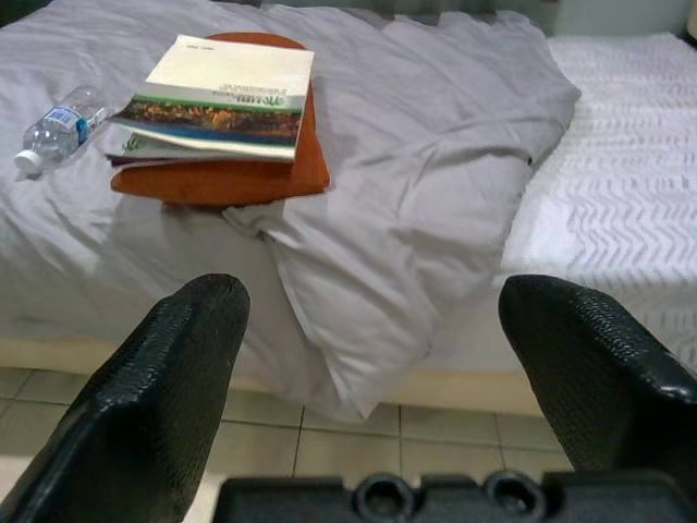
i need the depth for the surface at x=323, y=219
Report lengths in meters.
0.485 m

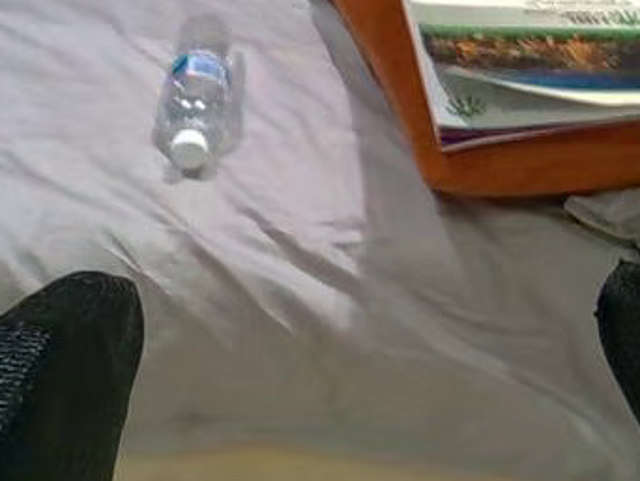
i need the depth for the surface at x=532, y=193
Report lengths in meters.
0.515 m

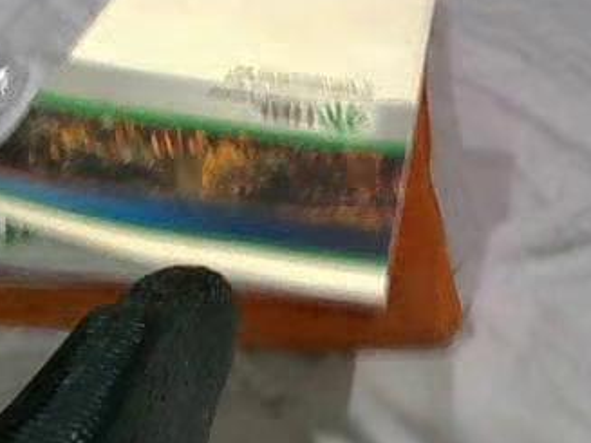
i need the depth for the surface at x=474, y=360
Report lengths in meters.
0.355 m

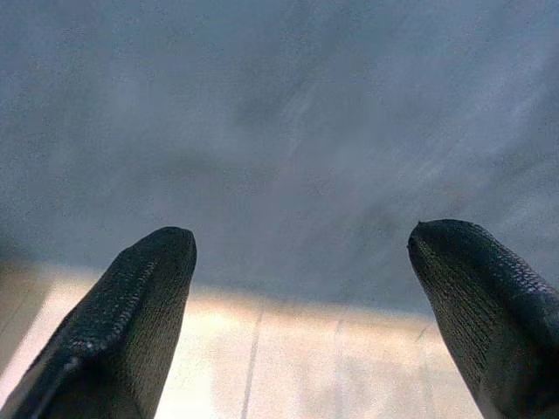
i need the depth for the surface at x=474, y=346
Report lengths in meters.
0.073 m

